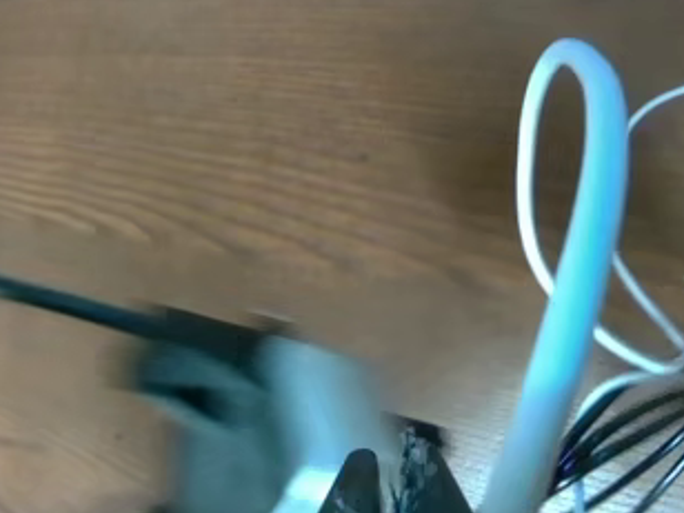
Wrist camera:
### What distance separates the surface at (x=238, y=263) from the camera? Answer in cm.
50.9

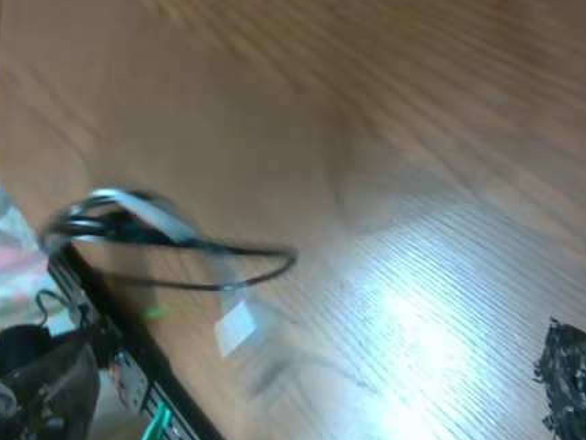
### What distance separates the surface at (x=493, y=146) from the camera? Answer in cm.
28.8

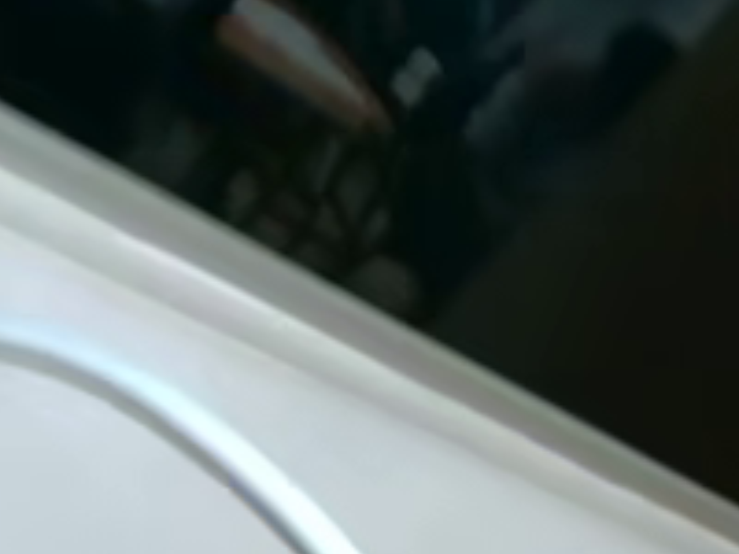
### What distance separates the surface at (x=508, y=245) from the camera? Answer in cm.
64.2

